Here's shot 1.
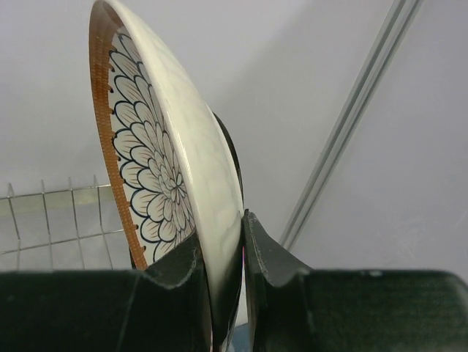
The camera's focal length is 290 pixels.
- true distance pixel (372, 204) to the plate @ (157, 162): 0.460 metres
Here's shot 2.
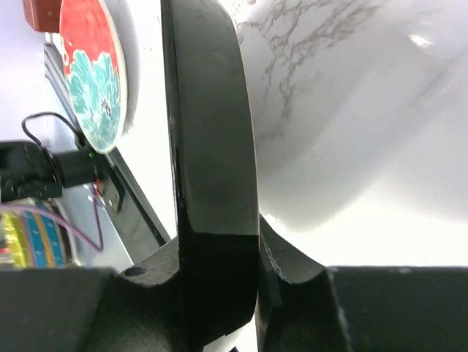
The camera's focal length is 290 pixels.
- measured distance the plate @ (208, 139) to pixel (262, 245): 0.040 metres
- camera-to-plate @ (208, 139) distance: 0.084 metres
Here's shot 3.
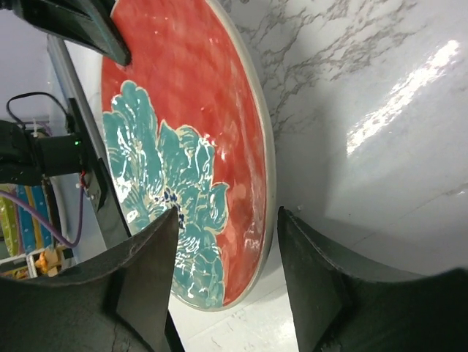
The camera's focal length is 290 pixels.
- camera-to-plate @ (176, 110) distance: 0.198 metres
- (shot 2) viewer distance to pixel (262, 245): 0.097 metres
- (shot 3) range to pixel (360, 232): 0.120 metres
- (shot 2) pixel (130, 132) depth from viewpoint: 0.392 metres
